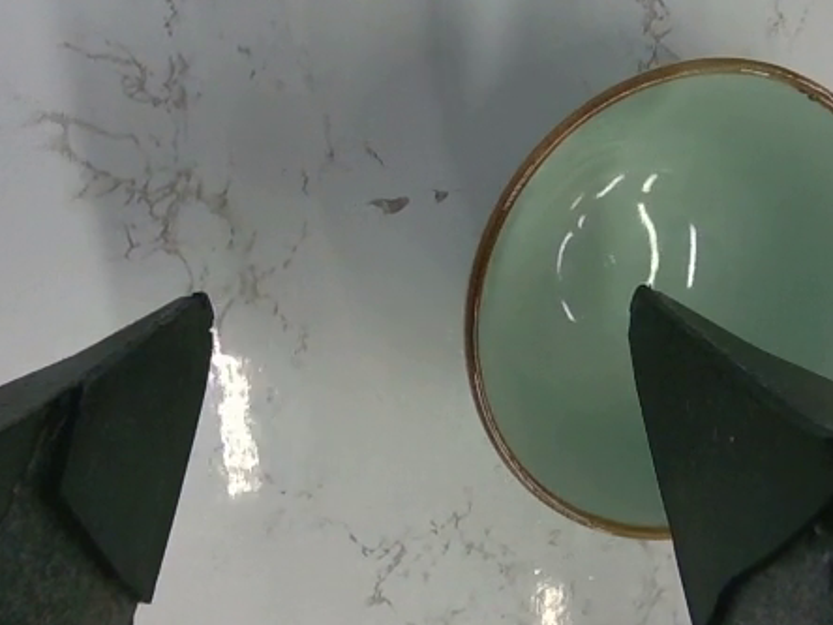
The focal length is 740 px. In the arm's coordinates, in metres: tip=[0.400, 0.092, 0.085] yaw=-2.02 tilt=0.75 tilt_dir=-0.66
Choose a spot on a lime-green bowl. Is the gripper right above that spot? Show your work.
Lime-green bowl: at (723, 184)
Going straight down, the gripper lands at: (376, 243)
Offset right in the picture ≈ 0.103 m
Offset up in the picture ≈ 0.016 m
Picture right, in the arm's axes = (cos(yaw), sin(yaw)) = (cos(-2.02), sin(-2.02)) = (-0.434, -0.901)
Picture up, in the arm's axes = (-sin(yaw), cos(yaw)) = (0.901, -0.434)
Move = offset right × picture right + offset up × picture up = 0.103 × (-0.434, -0.901) + 0.016 × (0.901, -0.434) = (-0.030, -0.100) m
Goal = tip + move = (0.400, 0.092) + (-0.030, -0.100) = (0.370, -0.008) m
Distance to move = √((-0.030)² + (-0.100)²) = 0.104 m
Lined up (within 0.02 m)? 0.104 ≥ 0.02, so no
